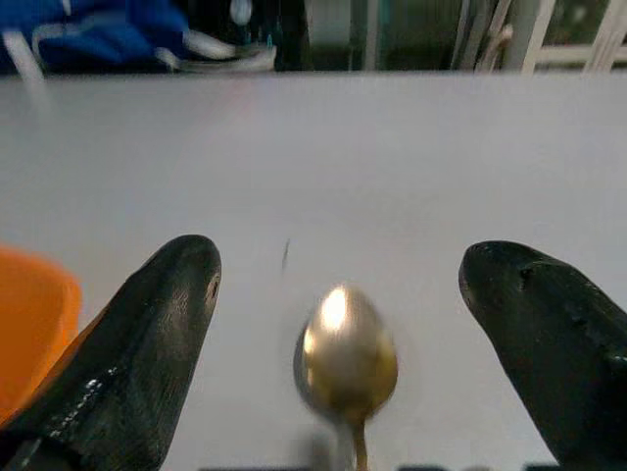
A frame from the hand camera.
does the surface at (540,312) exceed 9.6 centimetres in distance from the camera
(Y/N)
N
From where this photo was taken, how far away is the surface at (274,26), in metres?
0.881 metres
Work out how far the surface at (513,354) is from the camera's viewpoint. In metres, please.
0.085 metres
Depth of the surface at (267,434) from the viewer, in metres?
0.143 metres
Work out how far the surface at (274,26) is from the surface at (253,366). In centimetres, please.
88.4 centimetres
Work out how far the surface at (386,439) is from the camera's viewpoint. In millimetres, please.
141 millimetres
